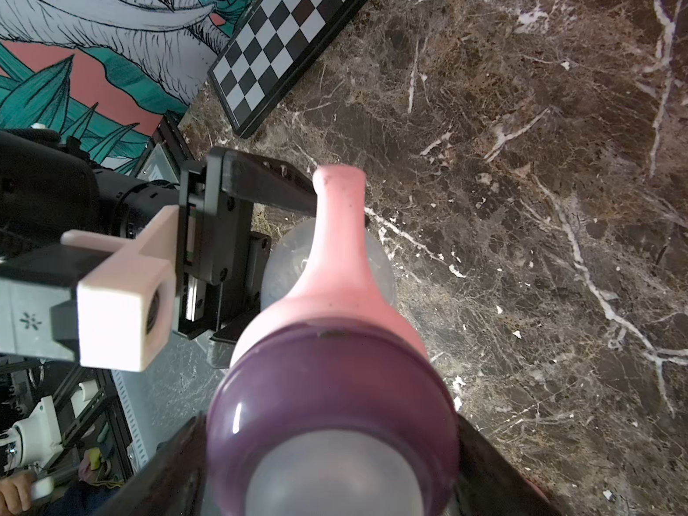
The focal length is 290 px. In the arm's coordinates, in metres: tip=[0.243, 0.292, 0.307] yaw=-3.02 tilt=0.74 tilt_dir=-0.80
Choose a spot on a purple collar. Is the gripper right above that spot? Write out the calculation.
Purple collar: pixel (330, 392)
Going straight down, the gripper lands at: (321, 430)
Gap right in the picture ~ 0.019 m
Gap up in the picture ~ 0.021 m
Picture right, in the arm's axes = (cos(yaw), sin(yaw)) = (cos(-3.02), sin(-3.02)) = (-0.993, -0.121)
Picture up, in the arm's axes = (-sin(yaw), cos(yaw)) = (0.121, -0.993)
Move = gap right * picture right + gap up * picture up = 0.019 * (-0.993, -0.121) + 0.021 * (0.121, -0.993) = (-0.016, -0.023) m
Goal = tip + move = (0.243, 0.292) + (-0.016, -0.023) = (0.227, 0.269) m
Length of the move = sqrt((-0.016)**2 + (-0.023)**2) = 0.028 m
Lined up (within 0.02 m)? 0.028 >= 0.02, so no
